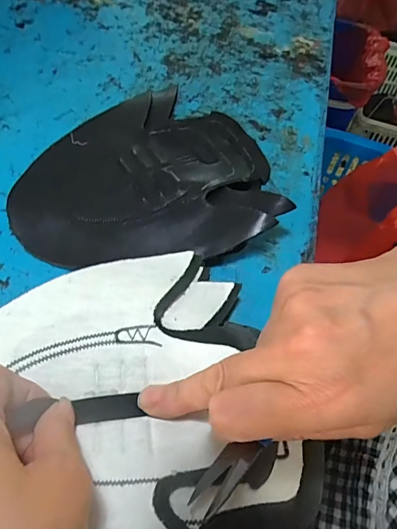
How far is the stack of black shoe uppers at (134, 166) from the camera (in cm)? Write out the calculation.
Edges: (27, 252), (238, 123)
Physical span ≈ 19.3 cm
Apparent span = √((238 - 27)² + (252 - 123)²) = 247 px
Focal length ≈ 410 px
Depth = focal length × physical span / apparent span = 410 × 19.3 / 247 = 32.0 cm
